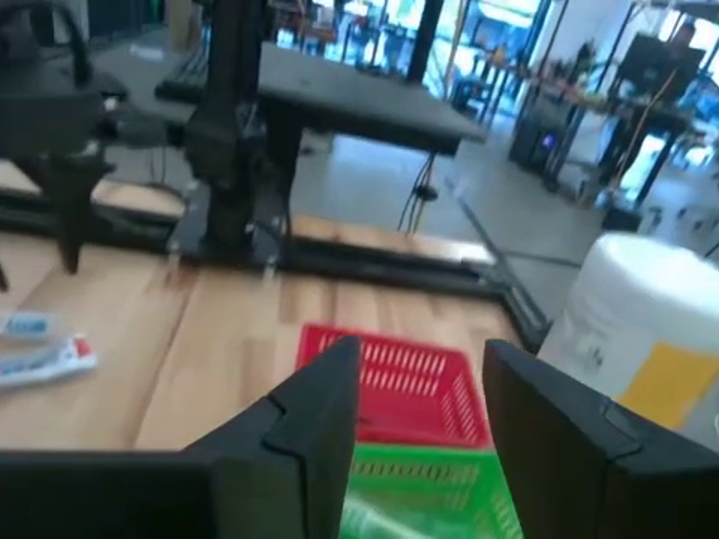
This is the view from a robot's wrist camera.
Prompt: In the camera image, which side of the small white tube located at x=48, y=364 is the gripper on: left or right?
Response: right

Prompt: Right or left? Which way must the toothbrush located at x=18, y=324 be moved for it to appear horizontally centred in the photo?
Response: right

